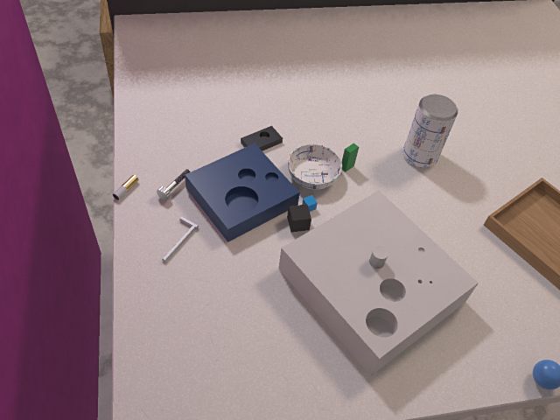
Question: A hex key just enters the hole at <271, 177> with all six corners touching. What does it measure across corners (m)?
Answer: Around 0.022 m

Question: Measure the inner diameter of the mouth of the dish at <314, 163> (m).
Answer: Around 0.090 m

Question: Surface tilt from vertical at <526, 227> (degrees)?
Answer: Around 90 deg

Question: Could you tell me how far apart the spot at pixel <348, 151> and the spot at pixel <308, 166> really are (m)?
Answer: Around 0.078 m

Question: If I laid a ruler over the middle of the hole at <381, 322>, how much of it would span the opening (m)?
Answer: Around 0.044 m

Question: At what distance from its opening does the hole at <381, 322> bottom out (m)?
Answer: Around 0.027 m

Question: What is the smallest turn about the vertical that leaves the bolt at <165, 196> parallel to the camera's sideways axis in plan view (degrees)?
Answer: Around 57 deg

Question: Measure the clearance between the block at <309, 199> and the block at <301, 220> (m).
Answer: Around 0.006 m

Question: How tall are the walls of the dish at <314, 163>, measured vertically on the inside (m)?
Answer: Around 0.024 m

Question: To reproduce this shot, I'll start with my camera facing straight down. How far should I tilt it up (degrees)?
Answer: Around 38 deg

